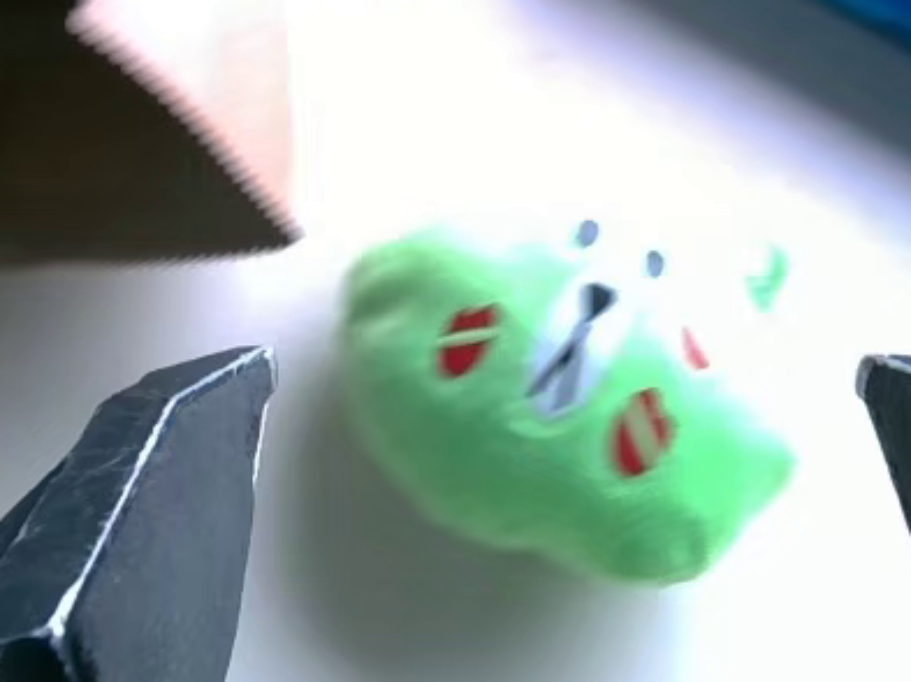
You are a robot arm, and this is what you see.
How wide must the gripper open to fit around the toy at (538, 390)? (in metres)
0.064 m
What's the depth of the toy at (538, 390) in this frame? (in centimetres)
16.2 cm
